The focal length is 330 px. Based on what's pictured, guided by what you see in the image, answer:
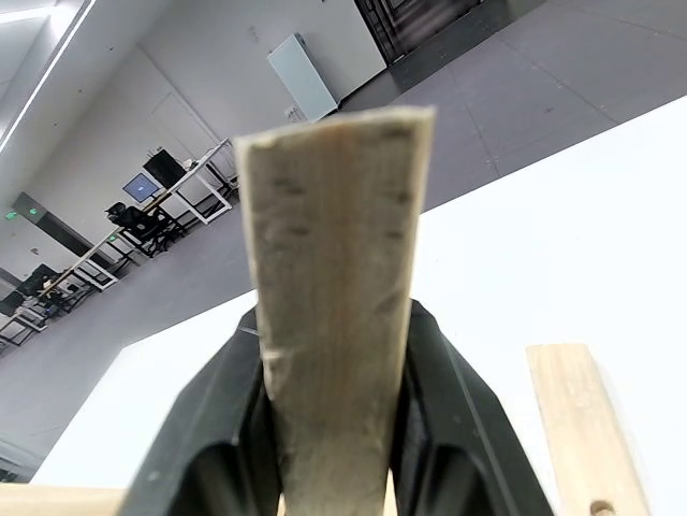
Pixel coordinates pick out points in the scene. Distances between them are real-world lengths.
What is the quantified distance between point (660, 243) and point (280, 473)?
0.31m

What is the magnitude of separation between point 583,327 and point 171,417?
26.5cm

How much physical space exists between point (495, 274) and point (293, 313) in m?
0.30

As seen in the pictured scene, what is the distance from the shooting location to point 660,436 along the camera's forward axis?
16.7 centimetres

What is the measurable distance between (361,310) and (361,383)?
1.4 cm

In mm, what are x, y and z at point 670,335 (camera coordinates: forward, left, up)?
(195, -199, -36)

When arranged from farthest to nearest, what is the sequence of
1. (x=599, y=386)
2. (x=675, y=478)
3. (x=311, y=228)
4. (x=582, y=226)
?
(x=582, y=226), (x=599, y=386), (x=675, y=478), (x=311, y=228)

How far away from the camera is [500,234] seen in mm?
340

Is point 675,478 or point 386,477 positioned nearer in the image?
point 386,477

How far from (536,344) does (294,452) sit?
0.766ft

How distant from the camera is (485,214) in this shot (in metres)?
0.38

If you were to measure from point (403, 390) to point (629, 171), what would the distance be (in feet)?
1.21

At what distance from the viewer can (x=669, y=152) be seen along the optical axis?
0.29m

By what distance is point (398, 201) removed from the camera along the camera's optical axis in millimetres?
52

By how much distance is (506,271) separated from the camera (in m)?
0.30

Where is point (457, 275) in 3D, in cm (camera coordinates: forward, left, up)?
(33.6, -11.9, 0.1)

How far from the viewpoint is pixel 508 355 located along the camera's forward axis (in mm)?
248

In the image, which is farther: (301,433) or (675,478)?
(675,478)

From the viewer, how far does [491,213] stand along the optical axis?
37.1 centimetres

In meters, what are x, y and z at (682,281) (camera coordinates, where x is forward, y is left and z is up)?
(0.213, -0.225, -0.003)

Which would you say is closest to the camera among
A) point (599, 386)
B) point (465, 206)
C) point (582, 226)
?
point (599, 386)

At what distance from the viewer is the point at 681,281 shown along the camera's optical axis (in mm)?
213

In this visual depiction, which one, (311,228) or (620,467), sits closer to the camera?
(311,228)
